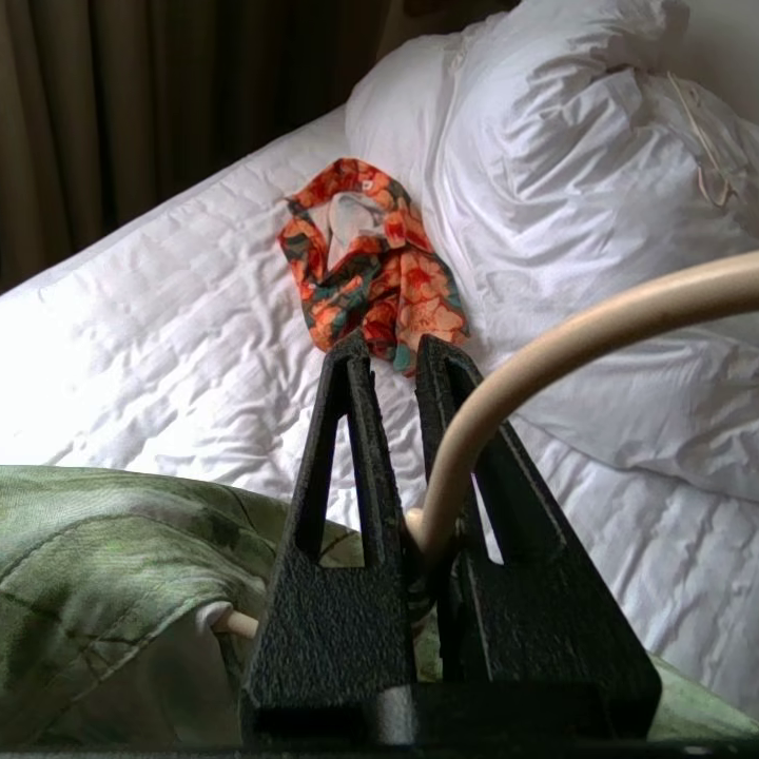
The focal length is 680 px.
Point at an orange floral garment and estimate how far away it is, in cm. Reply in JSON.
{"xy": [387, 293], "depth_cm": 102.5}
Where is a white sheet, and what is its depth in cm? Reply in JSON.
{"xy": [134, 365], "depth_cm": 98.1}
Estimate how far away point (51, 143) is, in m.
1.621
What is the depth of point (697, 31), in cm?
117.5
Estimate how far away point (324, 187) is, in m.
1.218
